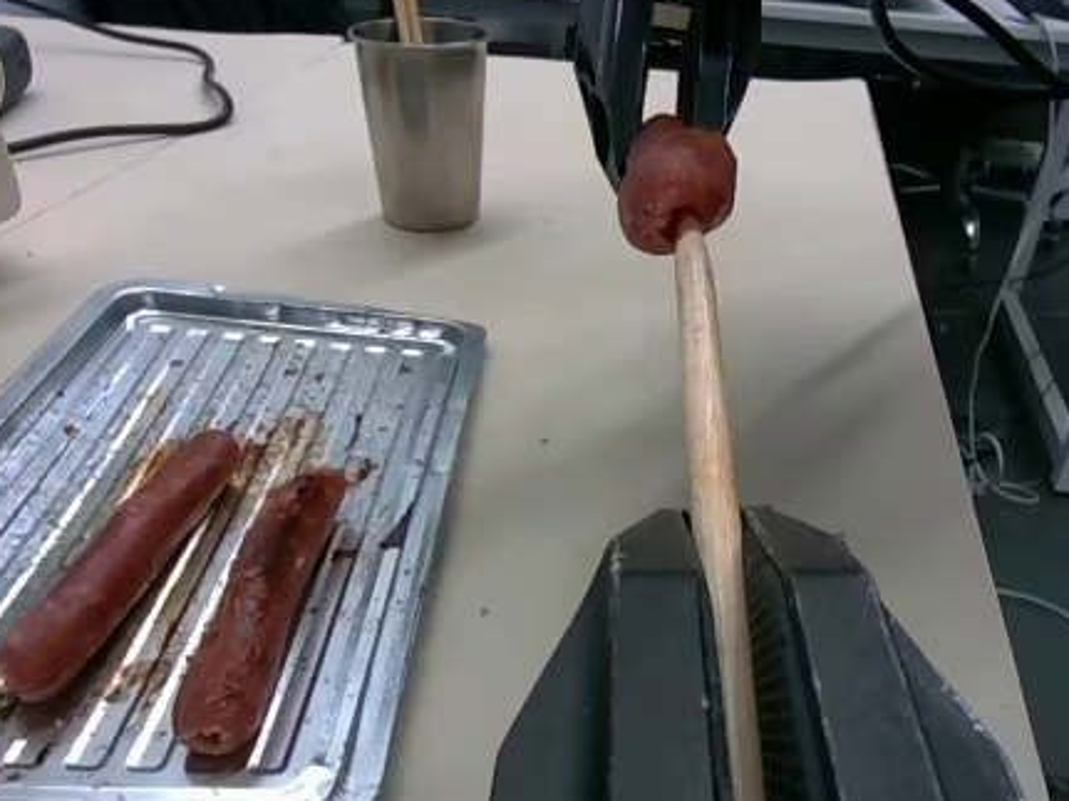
To approach the sausage from the side facing the greyish-beige tapered cup, do I come in from the right or left, in the camera view?
A) right
B) left
Answer: A
Approaching the greyish-beige tapered cup to sweep it over to the sausage: come at it from the left or right, in camera terms?
A) left
B) right
Answer: B
If they were matching objects, which would take up more pixels in this wrist-camera shot, the greyish-beige tapered cup or the sausage?
A) the sausage
B) the greyish-beige tapered cup
Answer: A
Suppose the image is a map with north at the top. Is the sausage north of the greyish-beige tapered cup?
A) no
B) yes
Answer: A
Suppose a fan blew on the tray at pixel <358, 390> from the side that faces away from the centre of the picture. Which way would it get pushed, right or left?
A) left
B) right
Answer: B
